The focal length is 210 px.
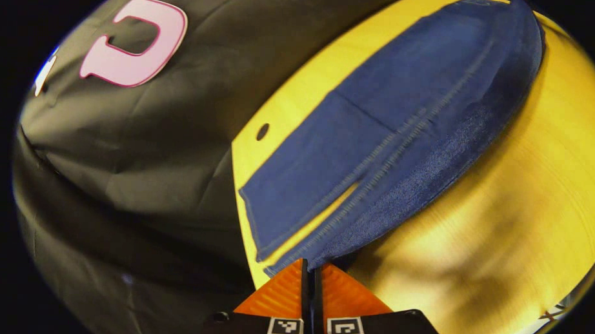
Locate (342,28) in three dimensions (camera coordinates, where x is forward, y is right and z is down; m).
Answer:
(0.526, 0.133, -0.523)

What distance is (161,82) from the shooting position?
451 mm

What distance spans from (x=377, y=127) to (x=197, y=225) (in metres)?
0.852

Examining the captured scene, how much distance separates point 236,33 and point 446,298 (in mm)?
719

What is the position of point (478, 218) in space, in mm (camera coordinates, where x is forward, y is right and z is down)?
(132, 167, 52)

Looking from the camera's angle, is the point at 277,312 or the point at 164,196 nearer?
the point at 277,312

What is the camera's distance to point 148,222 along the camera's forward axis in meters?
0.632

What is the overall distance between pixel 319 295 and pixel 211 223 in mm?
879

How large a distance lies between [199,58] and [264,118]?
288 mm

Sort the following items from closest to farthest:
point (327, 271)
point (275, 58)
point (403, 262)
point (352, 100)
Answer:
point (327, 271) → point (403, 262) → point (352, 100) → point (275, 58)

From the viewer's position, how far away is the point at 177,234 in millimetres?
681

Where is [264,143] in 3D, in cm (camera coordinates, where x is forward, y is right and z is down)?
(51.4, -8.4, -6.8)

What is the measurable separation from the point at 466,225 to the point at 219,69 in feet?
2.164

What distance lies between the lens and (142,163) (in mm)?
568

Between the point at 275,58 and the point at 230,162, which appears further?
the point at 230,162

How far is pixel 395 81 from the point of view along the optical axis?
0.269 meters

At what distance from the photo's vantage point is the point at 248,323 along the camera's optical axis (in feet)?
0.188

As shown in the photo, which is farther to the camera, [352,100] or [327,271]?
[352,100]

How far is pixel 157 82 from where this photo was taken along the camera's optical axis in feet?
1.456

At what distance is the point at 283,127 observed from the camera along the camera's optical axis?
477 mm

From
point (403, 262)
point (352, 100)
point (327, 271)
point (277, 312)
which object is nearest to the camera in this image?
point (277, 312)

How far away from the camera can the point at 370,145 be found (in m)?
0.256

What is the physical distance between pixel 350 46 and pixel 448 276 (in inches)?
22.91
